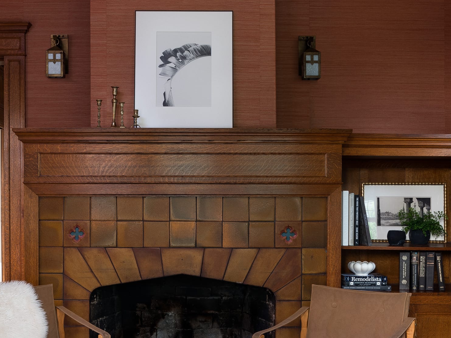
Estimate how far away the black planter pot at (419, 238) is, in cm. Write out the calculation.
Edge pixels: (408, 234), (430, 234)
True size ≈ 14.6 cm
Apparent size = 430 - 408 = 22 px
Focal length ≈ 520 px
Distance = focal length · true size / apparent size = 520 · 14.6 / 22 = 345.1 cm
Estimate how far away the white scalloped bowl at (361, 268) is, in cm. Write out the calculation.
Edge pixels: (347, 267), (375, 267)
True size ≈ 17.9 cm
Apparent size = 375 - 347 = 28 px
Distance = focal length · true size / apparent size = 520 · 17.9 / 28 = 332.4 cm
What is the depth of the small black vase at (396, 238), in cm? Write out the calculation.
Edge pixels: (386, 238), (406, 238)
True size ≈ 12.6 cm
Apparent size = 406 - 386 = 20 px
Distance = focal length · true size / apparent size = 520 · 12.6 / 20 = 327.6 cm
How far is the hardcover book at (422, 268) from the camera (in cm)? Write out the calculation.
Edge pixels: (422, 251), (421, 290)
True size ≈ 25.1 cm
Apparent size = √((422 - 421)² + (290 - 251)²) = 39 px
Distance = focal length · true size / apparent size = 520 · 25.1 / 39 = 334.7 cm
